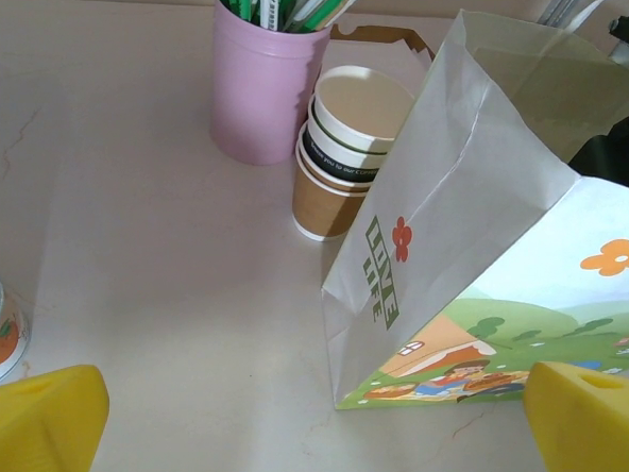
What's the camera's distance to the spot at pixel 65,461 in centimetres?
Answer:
8.1 centimetres
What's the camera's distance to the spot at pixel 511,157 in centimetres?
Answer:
14.9 centimetres
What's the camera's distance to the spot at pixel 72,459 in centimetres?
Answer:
8.3 centimetres
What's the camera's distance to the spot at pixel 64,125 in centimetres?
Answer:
42.8 centimetres
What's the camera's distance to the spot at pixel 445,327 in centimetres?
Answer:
20.2 centimetres
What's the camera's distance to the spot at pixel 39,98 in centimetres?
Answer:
44.0 centimetres
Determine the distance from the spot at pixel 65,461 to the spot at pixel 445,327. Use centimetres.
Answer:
16.5 centimetres
